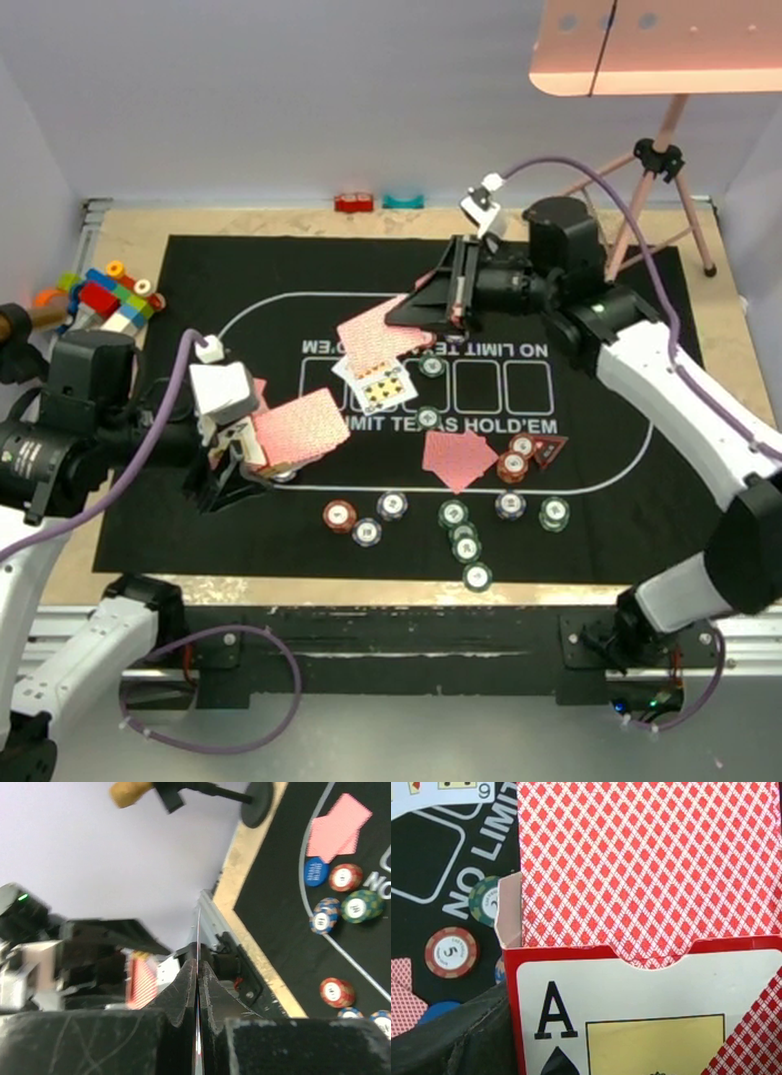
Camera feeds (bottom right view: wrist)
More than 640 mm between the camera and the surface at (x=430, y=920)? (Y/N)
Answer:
N.
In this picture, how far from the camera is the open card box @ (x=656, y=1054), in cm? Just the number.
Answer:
10.8
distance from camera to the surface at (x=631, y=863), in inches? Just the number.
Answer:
4.3
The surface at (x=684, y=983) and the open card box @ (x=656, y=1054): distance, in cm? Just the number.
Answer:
1.8
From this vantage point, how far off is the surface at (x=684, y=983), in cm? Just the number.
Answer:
10.3
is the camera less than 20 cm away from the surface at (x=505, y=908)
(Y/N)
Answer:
Y.
